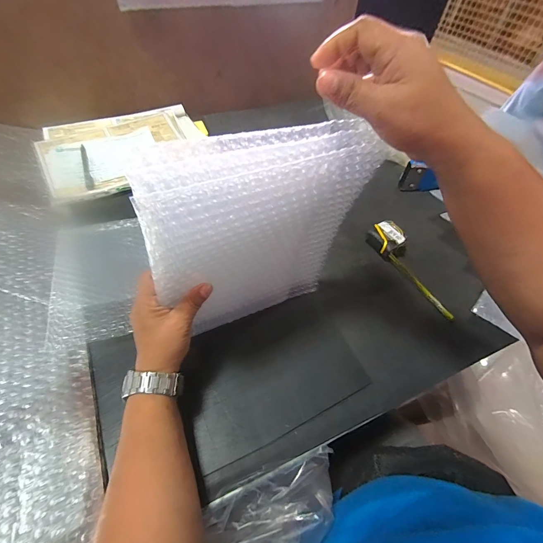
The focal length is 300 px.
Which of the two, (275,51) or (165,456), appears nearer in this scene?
(165,456)

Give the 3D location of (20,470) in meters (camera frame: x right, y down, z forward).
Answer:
(-0.241, 0.191, 0.271)

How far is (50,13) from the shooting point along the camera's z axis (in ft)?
1.93

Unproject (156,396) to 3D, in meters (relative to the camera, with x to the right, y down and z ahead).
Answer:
(-0.111, 0.121, 0.280)

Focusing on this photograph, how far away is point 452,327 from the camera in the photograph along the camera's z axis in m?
0.45

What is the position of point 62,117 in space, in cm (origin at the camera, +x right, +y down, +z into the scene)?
(-49.7, -36.6, 68.8)

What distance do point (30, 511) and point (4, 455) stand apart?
58mm

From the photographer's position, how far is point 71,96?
0.68 metres

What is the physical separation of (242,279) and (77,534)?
289 millimetres

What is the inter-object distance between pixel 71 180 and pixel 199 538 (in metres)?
0.61

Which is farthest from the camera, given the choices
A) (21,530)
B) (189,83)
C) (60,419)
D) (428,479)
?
(189,83)

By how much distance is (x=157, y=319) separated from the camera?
29.1 cm

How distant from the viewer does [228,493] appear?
1.004 ft

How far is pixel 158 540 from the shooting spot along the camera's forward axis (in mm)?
231

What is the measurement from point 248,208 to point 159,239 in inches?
2.88

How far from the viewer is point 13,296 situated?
381 mm

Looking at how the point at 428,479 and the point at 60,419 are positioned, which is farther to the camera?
the point at 428,479

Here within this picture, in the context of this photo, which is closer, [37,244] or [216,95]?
[37,244]

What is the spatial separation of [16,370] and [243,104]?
2.750 ft

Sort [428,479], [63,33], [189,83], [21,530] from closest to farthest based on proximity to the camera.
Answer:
[21,530] < [428,479] < [63,33] < [189,83]

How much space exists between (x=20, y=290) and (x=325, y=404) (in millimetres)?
436

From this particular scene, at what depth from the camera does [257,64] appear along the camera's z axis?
0.82 meters

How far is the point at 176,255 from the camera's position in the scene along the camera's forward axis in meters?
0.24
